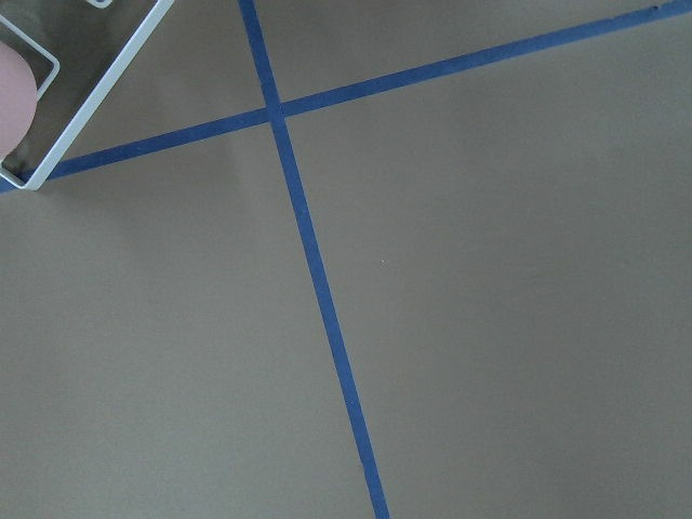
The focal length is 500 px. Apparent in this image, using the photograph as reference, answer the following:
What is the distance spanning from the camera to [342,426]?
353 mm

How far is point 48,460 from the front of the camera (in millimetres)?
352

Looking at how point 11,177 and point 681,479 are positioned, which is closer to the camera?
point 11,177

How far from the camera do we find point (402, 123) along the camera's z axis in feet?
1.108

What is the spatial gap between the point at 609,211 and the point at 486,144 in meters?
0.097

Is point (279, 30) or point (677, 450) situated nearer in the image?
point (279, 30)

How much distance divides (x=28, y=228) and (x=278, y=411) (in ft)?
0.690

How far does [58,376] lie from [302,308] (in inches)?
6.89

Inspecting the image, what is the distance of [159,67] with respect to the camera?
33.2cm

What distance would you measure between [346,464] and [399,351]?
0.089 metres

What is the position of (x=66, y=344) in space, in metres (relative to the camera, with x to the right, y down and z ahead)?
(-0.193, 0.056, 0.346)

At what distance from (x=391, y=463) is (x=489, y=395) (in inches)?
3.30

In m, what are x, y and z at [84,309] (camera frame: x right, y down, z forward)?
(-0.179, 0.032, 0.344)

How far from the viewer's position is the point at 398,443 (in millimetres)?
355

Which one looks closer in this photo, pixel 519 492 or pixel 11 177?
pixel 11 177

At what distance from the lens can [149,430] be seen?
0.351 metres

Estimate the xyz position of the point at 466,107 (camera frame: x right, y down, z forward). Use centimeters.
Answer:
(8.1, -10.4, 33.8)

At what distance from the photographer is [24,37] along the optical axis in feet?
0.998

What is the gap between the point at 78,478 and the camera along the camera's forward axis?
1.158 ft

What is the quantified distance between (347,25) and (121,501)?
1.193 ft

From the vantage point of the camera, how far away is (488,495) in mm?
359
